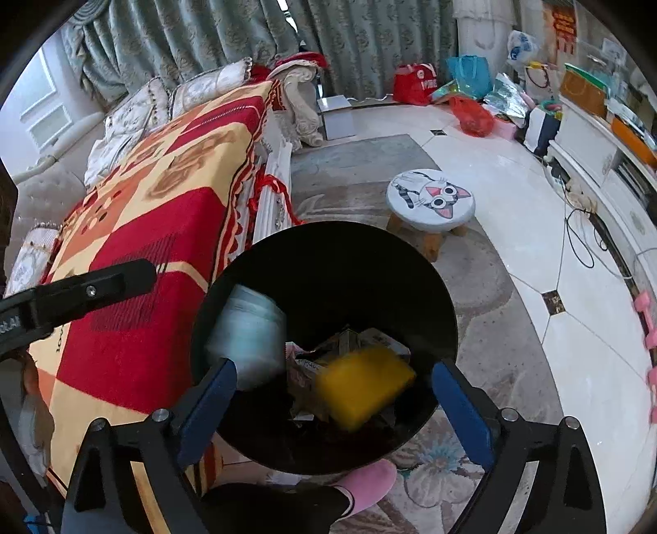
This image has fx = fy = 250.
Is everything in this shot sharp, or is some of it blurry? Much of the room is fairly clear, but the items at the black container's opening are blurred.
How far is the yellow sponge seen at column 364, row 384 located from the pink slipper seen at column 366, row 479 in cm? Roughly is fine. 37
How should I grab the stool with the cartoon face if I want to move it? Hold the seat by its sides
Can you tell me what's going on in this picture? A gripper is positioned around a round black bin with items in it, in a bedroom with a colorful bedspread, a cartoon-topped stool and a cluttered white cabinet.
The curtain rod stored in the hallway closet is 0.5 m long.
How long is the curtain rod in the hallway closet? The curtain rod is 0.5 m long.
